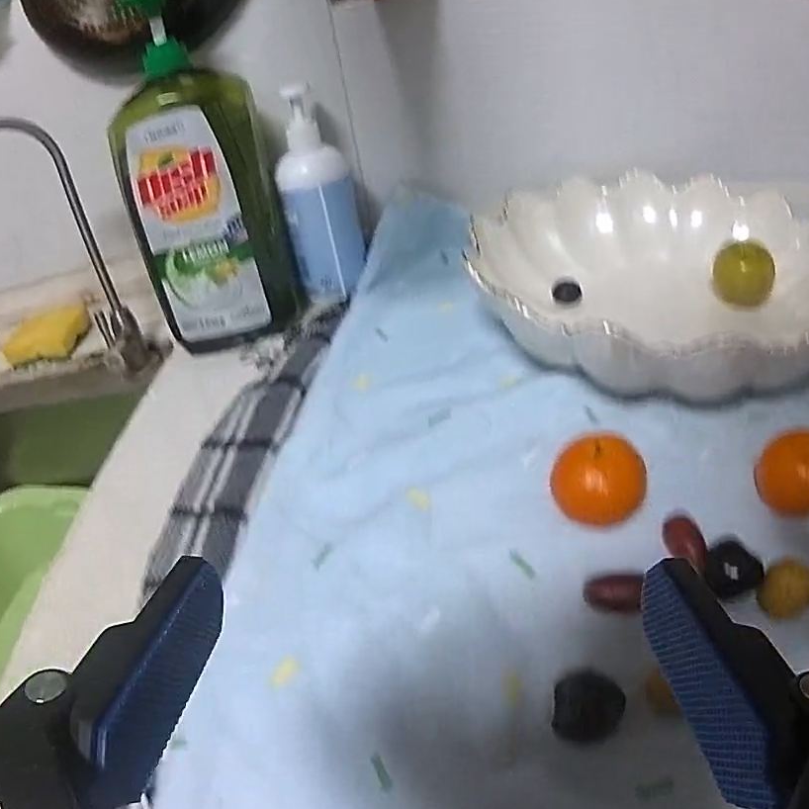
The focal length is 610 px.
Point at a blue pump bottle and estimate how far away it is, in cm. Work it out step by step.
Pixel: (321, 202)
Edge pixels: (282, 202), (356, 182)
Span in the image = √((356 - 282)² + (202 - 182)²) = 77 px
Physical span ≈ 6.0 cm
Depth = focal length × physical span / span in the image = 610 × 6.0 / 77 = 47.5 cm
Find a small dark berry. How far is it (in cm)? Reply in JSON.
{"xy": [568, 291], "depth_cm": 43.3}
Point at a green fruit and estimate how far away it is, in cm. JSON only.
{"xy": [742, 272], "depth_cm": 38.0}
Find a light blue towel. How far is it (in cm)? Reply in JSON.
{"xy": [418, 764], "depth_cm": 19.4}
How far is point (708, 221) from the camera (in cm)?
45.5
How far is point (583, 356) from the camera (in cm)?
31.7
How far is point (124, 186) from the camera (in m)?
0.386
